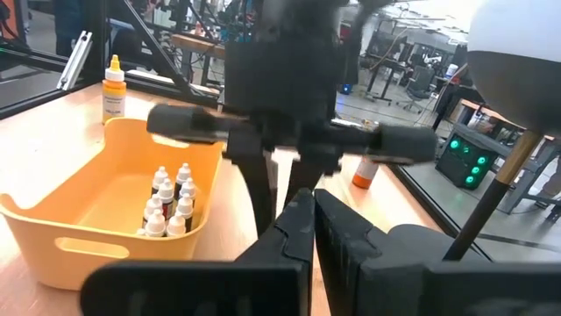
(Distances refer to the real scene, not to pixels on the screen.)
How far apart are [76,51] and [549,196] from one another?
359.9 cm

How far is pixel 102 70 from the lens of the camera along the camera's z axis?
0.68 meters

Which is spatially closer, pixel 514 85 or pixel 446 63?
pixel 514 85

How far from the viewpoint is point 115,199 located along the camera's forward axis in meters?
0.33

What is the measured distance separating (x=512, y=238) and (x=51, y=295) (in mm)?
2777

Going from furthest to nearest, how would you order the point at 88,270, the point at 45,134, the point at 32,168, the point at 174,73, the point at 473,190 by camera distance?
the point at 473,190 > the point at 174,73 > the point at 45,134 > the point at 32,168 > the point at 88,270

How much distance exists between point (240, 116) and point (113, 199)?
225 millimetres

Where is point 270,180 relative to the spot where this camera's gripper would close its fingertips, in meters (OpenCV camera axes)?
(-0.017, -0.004, 0.083)

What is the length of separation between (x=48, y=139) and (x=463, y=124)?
3.55 meters

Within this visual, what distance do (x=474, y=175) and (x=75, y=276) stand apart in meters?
3.17

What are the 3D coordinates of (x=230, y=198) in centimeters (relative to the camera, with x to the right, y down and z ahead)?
(-6.9, 5.6, 39.8)

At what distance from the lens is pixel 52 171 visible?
1.140 feet

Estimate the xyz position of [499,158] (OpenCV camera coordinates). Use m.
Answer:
(1.990, -0.003, 2.536)

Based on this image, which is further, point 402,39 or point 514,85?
point 402,39

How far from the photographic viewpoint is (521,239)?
2152mm

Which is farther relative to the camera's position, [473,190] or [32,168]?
[473,190]

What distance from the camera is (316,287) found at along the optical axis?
29.0 cm

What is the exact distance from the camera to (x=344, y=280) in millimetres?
71

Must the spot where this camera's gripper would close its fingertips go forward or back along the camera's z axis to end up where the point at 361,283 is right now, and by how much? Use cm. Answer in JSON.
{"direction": "back", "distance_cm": 4.9}

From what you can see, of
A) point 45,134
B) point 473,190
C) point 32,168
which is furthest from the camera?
point 473,190

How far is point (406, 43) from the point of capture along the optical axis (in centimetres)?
359.2

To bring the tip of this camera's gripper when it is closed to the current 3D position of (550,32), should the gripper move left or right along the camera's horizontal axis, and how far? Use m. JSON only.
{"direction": "right", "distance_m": 0.188}

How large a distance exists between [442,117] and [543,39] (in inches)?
148.66

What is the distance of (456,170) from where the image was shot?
9.184ft

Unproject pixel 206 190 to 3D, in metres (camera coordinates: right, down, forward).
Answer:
(-0.100, 0.044, 0.390)

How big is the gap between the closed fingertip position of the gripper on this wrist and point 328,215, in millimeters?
27

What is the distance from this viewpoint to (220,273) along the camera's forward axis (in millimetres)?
35
